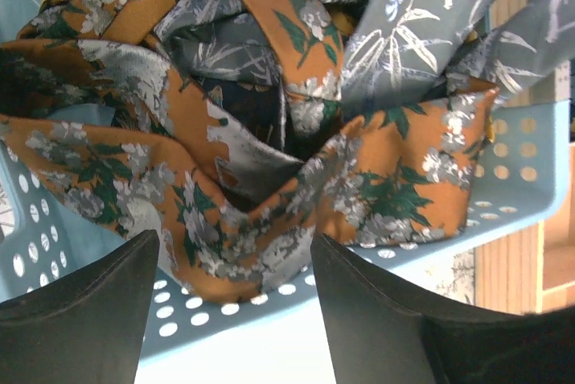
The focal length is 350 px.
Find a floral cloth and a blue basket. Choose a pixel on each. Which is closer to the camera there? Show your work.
Floral cloth: at (255, 154), depth ~ 14.3 cm
Blue basket: at (522, 171), depth ~ 21.6 cm
Comparison: 14.3 < 21.6
Answer: floral cloth
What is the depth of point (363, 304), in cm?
8.7
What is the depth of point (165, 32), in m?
0.159
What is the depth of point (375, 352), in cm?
8.0
